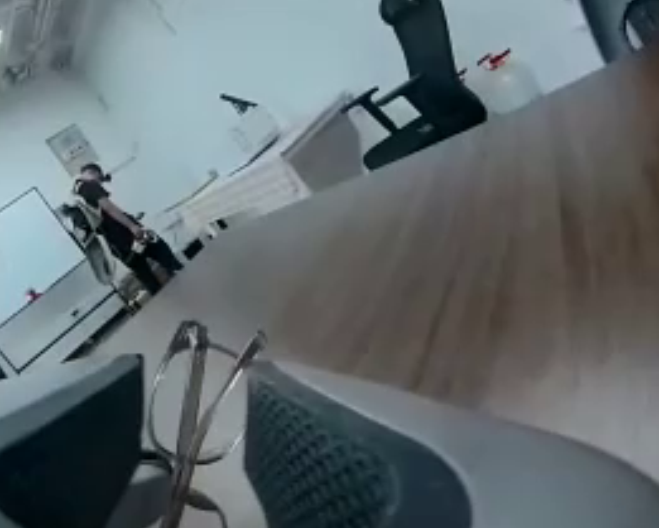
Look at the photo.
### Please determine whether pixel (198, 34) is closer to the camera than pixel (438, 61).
no

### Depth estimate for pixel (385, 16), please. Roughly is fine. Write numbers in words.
one hundred seventy-two centimetres

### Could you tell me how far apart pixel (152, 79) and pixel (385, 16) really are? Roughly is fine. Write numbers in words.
two hundred fifty-three centimetres

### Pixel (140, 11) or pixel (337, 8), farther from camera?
pixel (140, 11)

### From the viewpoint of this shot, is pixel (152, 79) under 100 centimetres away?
no

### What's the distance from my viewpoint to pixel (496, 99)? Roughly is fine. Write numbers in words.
one hundred eighty-four centimetres

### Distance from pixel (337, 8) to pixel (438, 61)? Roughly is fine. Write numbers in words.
ninety-seven centimetres

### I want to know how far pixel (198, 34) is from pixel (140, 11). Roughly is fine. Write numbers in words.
seventy-three centimetres

